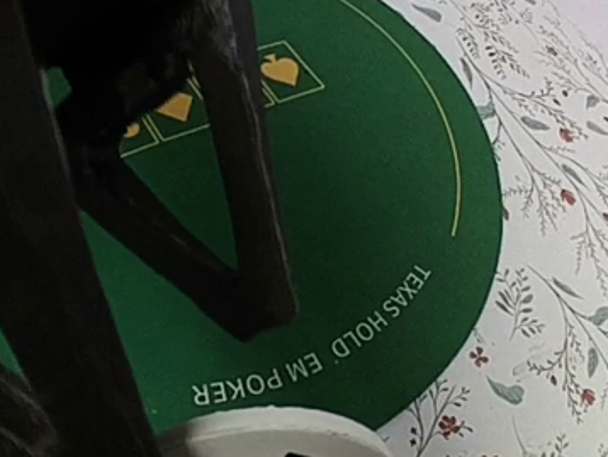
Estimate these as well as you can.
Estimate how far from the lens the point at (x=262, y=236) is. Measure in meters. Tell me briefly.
The camera is 0.117m from the point at (x=262, y=236).
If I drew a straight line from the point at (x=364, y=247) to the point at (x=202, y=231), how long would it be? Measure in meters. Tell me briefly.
I'd say 0.099m.
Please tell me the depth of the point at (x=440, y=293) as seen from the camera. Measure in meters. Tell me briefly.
Maybe 0.352m.
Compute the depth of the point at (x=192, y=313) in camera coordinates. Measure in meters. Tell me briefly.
Approximately 0.302m.
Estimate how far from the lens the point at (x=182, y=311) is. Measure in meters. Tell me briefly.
Depth: 0.302m.
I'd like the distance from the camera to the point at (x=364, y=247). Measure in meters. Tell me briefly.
Maybe 0.355m.
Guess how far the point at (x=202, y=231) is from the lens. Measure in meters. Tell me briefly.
Approximately 0.331m.
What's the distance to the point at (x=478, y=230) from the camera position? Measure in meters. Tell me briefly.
Around 0.387m.
